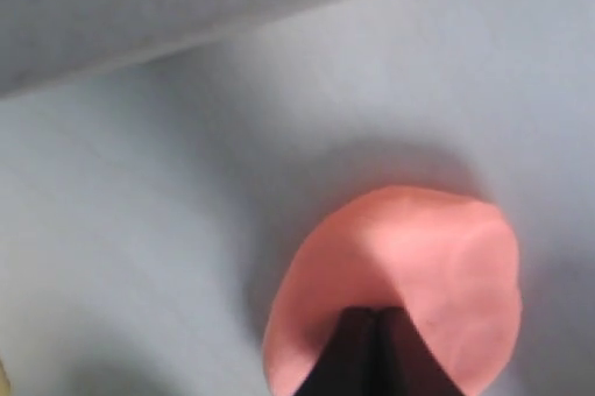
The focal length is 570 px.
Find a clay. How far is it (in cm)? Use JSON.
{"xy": [431, 253], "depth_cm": 11.4}
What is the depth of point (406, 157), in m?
0.12
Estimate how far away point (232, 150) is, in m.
0.12
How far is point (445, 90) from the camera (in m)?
0.11
